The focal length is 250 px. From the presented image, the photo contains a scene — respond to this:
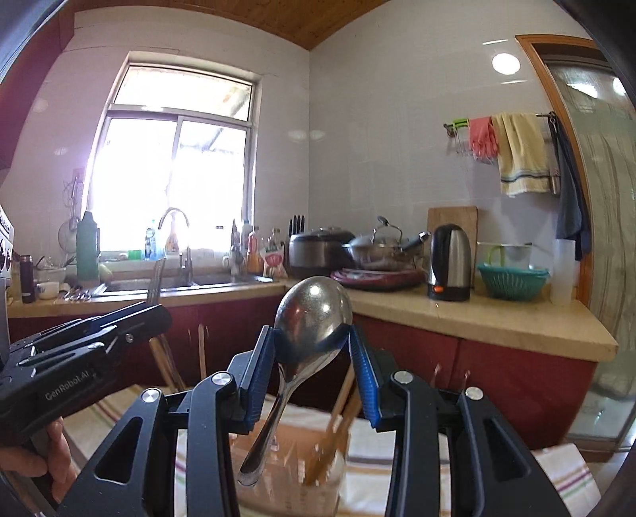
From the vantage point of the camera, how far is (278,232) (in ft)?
4.52

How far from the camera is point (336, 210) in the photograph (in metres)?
1.57

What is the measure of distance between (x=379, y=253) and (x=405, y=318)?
1.193 feet

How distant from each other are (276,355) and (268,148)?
1727 millimetres

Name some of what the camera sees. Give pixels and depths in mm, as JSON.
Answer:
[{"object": "red-fronted kitchen counter", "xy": [477, 318], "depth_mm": 460}, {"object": "steel spoon", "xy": [314, 314], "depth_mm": 117}]

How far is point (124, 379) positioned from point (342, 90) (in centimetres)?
209.0

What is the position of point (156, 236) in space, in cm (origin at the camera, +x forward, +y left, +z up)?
(113.5, 84.9, 19.5)

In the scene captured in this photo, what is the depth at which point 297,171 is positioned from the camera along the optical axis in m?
1.71

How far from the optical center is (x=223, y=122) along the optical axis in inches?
55.06

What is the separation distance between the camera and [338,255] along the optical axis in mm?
1101

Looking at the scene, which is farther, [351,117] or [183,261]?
[351,117]

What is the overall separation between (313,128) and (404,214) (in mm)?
1095

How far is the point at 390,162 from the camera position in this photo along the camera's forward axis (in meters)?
1.21

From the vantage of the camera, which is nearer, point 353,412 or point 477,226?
point 353,412

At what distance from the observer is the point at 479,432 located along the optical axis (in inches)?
1.83

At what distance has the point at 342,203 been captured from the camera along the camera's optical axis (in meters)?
1.52

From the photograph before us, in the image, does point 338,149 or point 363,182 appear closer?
point 363,182

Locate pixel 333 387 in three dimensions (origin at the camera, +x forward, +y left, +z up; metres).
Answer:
(0.810, -0.082, -0.416)
